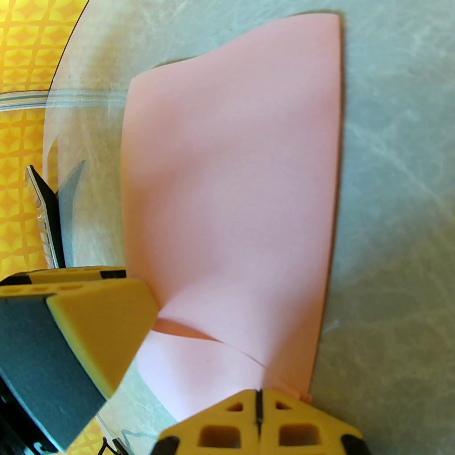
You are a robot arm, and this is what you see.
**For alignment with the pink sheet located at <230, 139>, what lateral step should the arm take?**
left by 0.9 centimetres

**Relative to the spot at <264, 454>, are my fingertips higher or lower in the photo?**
higher

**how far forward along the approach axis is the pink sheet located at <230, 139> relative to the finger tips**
2.8 centimetres

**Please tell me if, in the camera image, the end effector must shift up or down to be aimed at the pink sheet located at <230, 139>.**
up

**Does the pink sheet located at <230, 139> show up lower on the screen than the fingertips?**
no

